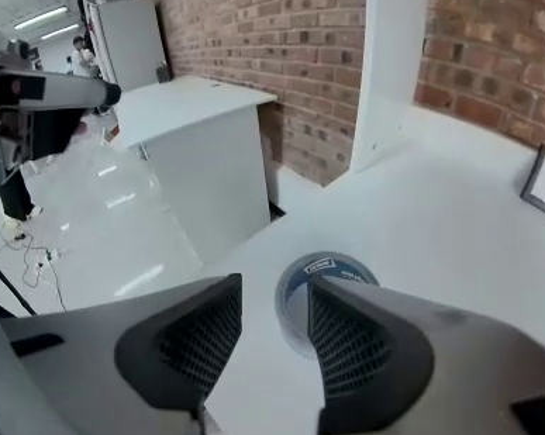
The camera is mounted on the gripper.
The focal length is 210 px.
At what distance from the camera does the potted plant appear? Potted plant not found
Give a pixel on the roll, and its distance along the optical axis in centimetres. column 296, row 283, 21.9 cm
